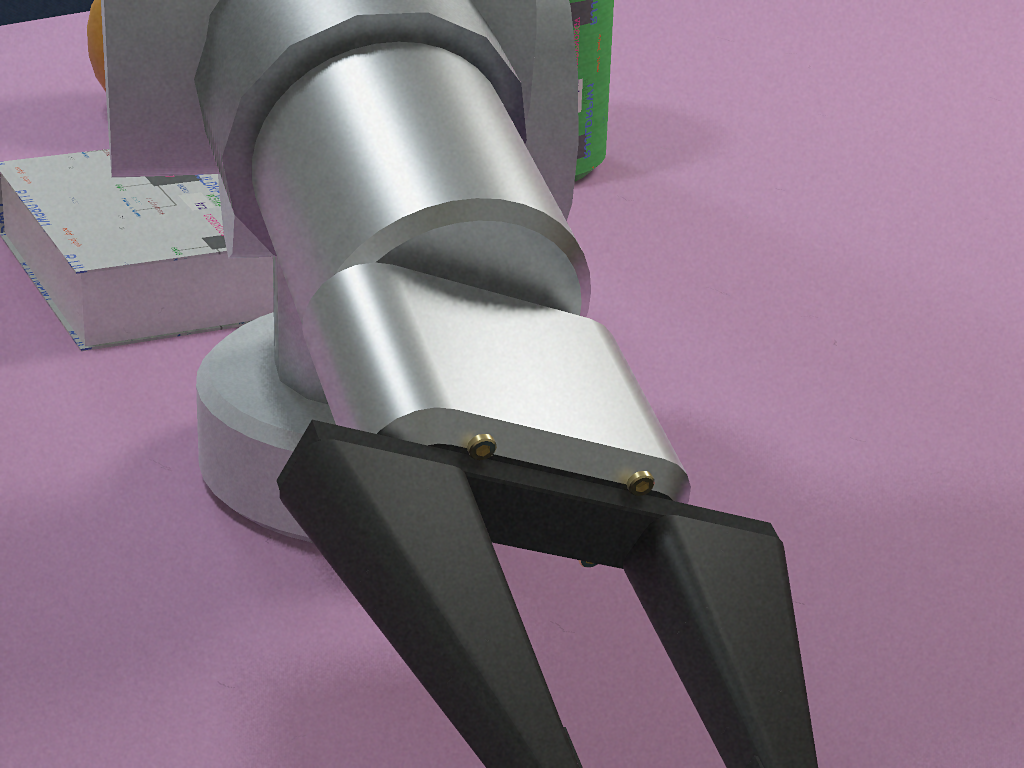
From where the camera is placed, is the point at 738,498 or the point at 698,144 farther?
the point at 698,144

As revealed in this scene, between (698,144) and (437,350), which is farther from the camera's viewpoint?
(698,144)

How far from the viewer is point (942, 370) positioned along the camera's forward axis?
75.4 centimetres

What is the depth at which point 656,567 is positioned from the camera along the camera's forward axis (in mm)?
379

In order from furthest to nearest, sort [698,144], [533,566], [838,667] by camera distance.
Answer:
[698,144], [533,566], [838,667]

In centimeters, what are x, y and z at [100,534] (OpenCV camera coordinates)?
(-12.1, 4.4, 63.0)

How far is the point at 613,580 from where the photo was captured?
61.6 cm

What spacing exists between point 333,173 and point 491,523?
8.5cm

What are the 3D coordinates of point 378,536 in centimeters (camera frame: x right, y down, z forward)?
(-2.1, 2.4, 33.7)

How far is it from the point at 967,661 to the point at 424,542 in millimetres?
283

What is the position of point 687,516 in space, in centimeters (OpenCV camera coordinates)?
(3.2, 2.4, 38.8)

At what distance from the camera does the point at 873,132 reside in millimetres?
991

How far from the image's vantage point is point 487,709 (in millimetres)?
320

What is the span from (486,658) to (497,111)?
14.8 centimetres

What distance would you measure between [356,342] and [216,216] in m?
0.416

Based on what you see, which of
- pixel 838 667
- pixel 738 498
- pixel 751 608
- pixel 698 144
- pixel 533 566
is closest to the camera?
pixel 751 608

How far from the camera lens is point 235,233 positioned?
59.7 centimetres

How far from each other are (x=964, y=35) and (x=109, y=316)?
0.573 meters

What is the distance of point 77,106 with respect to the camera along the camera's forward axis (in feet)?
3.245

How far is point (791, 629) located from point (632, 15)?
2.688 feet

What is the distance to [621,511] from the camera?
1.246ft

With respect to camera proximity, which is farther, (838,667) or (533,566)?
(533,566)

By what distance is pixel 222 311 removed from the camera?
0.765 m
